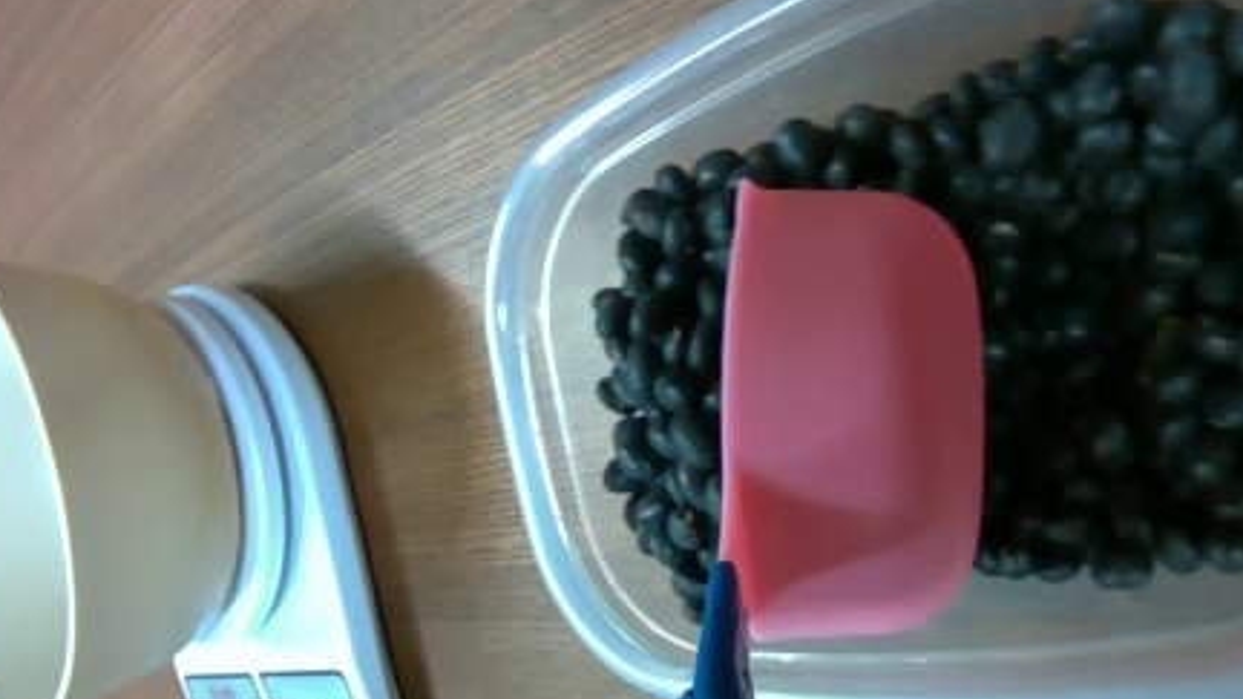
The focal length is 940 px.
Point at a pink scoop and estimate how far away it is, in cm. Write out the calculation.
Pixel: (853, 346)
Endpoints: (849, 635), (856, 195)
Apparent span = sqrt((856 - 849)**2 + (635 - 195)**2) = 440 px
Actual span ~ 6.6 cm
Depth = focal length * actual span / apparent span = 940 * 6.6 / 440 = 14.1 cm
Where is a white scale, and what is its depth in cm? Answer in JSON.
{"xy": [286, 668], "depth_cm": 37.2}
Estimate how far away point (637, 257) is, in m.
0.188
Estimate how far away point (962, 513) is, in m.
0.134
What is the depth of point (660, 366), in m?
0.185
